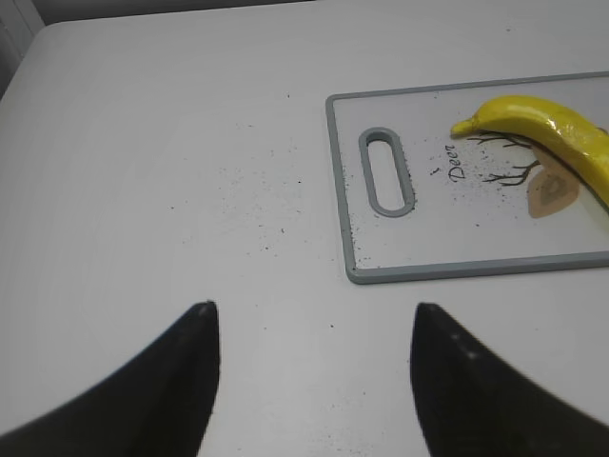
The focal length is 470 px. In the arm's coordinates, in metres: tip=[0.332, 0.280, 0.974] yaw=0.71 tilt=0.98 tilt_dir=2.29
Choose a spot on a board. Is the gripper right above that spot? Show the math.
Board: at (381, 271)
Spot straight below the gripper: below the picture
Offset right in the picture ≈ 0.053 m
Offset up in the picture ≈ 0.137 m
Picture right, in the arm's axes = (cos(yaw), sin(yaw)) = (cos(0.71), sin(0.71)) = (0.758, 0.652)
Picture up, in the arm's axes = (-sin(yaw), cos(yaw)) = (-0.652, 0.758)
Move = offset right × picture right + offset up × picture up = 0.053 × (0.758, 0.652) + 0.137 × (-0.652, 0.758) = (-0.049, 0.138) m
Goal = tip + move = (0.332, 0.280) + (-0.049, 0.138) = (0.283, 0.418) m
Length of the move = √((-0.049)² + 0.138²) = 0.146 m
Lined up (within 0.02 m)? 0.146 ≥ 0.02, so no
